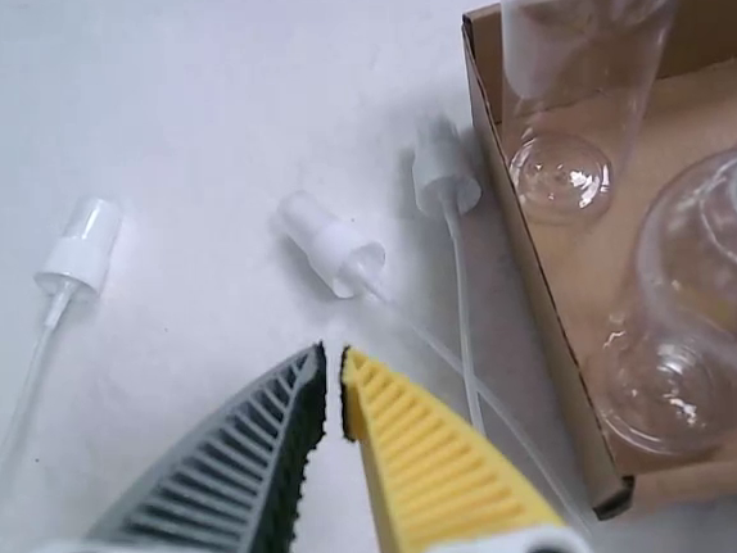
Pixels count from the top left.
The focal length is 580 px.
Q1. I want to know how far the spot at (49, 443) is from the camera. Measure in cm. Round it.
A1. 21 centimetres

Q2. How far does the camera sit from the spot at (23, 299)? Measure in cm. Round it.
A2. 24 centimetres

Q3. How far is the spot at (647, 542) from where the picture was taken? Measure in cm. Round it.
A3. 16 centimetres

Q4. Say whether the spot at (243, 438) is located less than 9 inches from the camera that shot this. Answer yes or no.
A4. yes

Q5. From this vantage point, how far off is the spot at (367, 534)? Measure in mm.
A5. 174 millimetres

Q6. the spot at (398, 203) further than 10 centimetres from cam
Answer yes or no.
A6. yes

